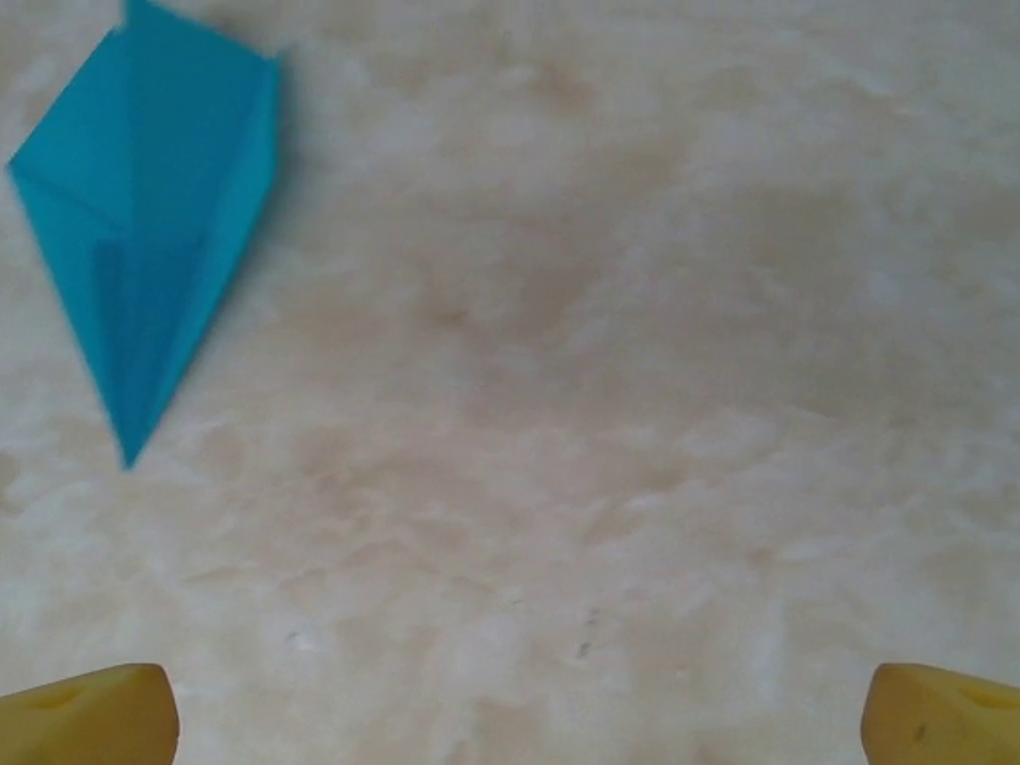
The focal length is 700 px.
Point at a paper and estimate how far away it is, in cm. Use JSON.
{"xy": [154, 197], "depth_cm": 29.9}
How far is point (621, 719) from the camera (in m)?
0.280
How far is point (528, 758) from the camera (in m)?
0.276
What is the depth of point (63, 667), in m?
0.283
